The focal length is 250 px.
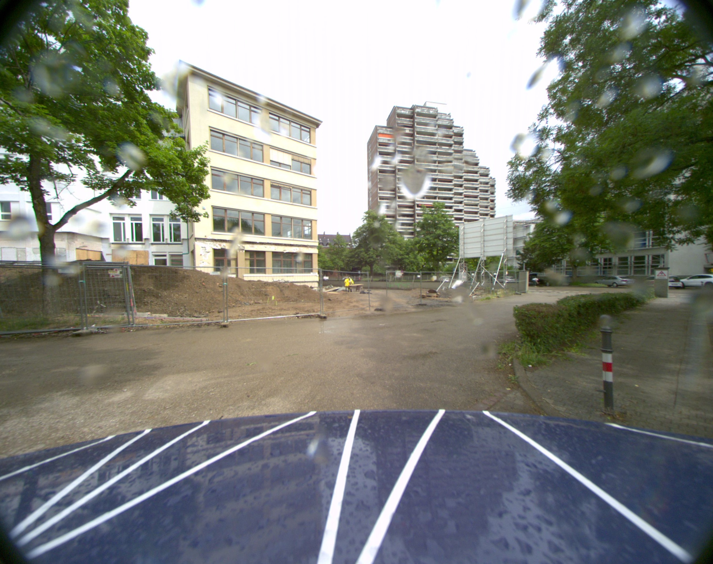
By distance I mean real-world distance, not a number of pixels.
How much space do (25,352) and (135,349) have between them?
231 cm

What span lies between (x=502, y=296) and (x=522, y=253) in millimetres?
41569

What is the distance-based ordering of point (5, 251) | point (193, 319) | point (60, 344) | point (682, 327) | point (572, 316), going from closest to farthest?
1. point (572, 316)
2. point (60, 344)
3. point (682, 327)
4. point (193, 319)
5. point (5, 251)

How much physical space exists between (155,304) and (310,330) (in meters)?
7.79

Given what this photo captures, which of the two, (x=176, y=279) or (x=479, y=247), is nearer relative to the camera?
(x=176, y=279)

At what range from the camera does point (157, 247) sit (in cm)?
2802

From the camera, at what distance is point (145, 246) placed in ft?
91.3

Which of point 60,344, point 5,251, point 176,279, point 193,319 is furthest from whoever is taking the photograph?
point 5,251

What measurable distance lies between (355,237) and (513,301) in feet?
96.4

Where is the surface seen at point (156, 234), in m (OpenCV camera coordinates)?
(-27.50, -6.80, 34.21)

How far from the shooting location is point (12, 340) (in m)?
6.73

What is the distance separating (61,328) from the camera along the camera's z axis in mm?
7421

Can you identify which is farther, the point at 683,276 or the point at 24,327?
the point at 683,276

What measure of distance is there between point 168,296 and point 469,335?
13.0 metres

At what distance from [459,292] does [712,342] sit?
17536 millimetres

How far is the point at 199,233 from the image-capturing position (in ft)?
78.3

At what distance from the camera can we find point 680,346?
534 cm

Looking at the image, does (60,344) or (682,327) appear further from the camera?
(682,327)

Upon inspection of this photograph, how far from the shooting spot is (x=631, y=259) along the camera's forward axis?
119ft

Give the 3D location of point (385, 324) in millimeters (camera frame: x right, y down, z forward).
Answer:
(1086, 1547, 9784)

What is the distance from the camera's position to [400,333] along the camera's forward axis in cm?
812

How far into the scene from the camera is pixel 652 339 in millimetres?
5894

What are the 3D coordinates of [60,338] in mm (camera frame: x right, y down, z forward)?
(-8408, 1503, 7067)
